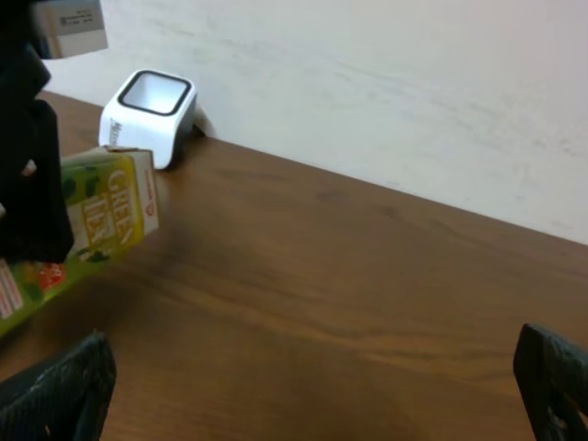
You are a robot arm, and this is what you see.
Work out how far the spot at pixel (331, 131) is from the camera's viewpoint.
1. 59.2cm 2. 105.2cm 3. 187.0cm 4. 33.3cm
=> 1
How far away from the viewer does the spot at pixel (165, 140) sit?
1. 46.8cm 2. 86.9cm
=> 1
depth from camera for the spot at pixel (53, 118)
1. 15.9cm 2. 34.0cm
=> 1
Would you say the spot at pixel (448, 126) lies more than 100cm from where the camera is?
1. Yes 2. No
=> 2
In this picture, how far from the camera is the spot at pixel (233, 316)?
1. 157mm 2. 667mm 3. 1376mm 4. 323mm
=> 4
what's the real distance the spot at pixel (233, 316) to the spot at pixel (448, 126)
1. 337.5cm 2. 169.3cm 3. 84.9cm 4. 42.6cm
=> 4
